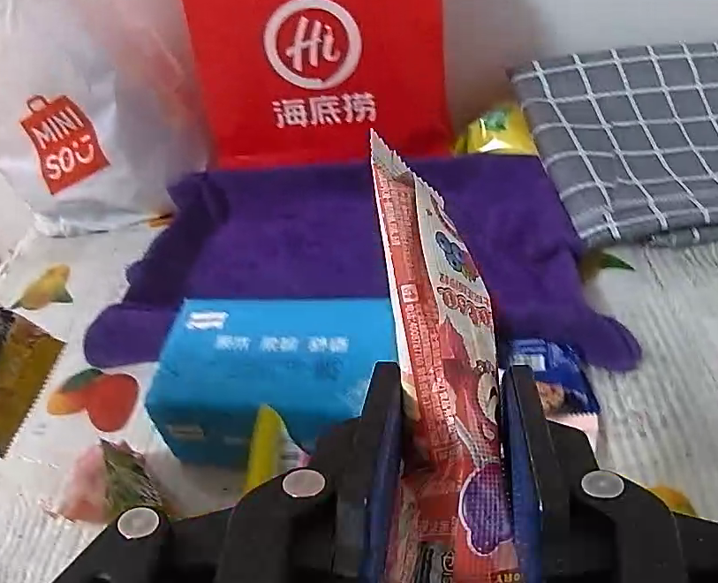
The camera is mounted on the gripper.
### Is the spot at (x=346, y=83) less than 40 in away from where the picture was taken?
Yes

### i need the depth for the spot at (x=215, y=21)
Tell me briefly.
That's 16.5 in.

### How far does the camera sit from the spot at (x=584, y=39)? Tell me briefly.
Depth: 19.4 in.

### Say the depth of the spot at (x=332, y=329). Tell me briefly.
I'd say 11.9 in.

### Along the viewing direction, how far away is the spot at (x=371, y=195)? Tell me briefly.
I'd say 19.6 in.

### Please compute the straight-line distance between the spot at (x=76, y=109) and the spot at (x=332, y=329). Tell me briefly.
Close to 13.7 in.

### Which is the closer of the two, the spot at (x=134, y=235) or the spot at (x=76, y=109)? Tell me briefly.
The spot at (x=76, y=109) is the nearer one.

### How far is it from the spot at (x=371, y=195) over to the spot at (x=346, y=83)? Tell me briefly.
Estimated: 4.2 in.

